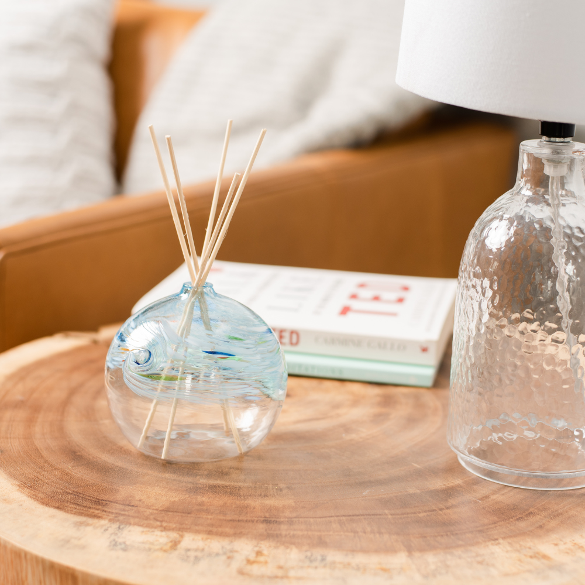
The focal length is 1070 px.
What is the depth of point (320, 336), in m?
0.768
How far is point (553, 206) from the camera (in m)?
0.629
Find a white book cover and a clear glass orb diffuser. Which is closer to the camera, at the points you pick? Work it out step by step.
White book cover: at (338, 309), depth ≈ 80.2 cm
Clear glass orb diffuser: at (195, 377), depth ≈ 63.5 cm
Depths: 63.5 < 80.2
Closer: clear glass orb diffuser
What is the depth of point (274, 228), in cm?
105.9
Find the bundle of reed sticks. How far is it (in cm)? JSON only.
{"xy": [207, 253], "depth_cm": 65.1}
